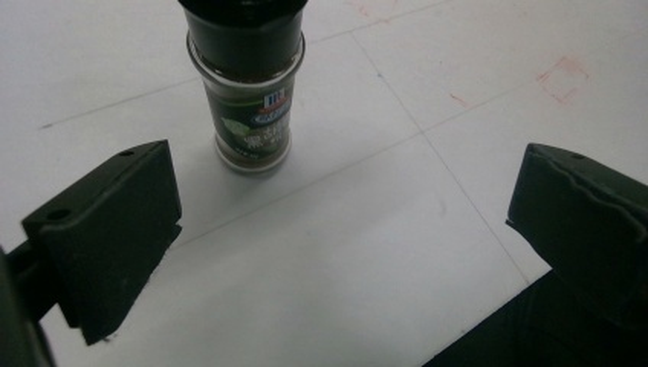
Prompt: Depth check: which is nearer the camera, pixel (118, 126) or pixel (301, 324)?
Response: Pixel (301, 324).

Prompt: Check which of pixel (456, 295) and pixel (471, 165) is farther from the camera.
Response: Pixel (471, 165).

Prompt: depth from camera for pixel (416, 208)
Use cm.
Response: 19.1 cm.

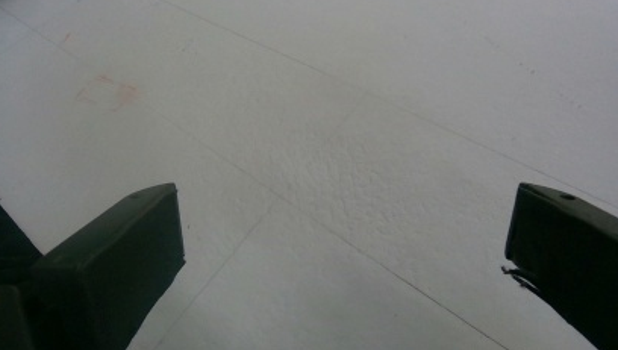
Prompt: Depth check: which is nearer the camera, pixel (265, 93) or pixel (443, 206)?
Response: Pixel (443, 206).

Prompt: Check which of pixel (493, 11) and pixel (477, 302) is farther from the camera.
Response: Pixel (493, 11).

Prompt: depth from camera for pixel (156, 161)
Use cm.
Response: 21.7 cm.

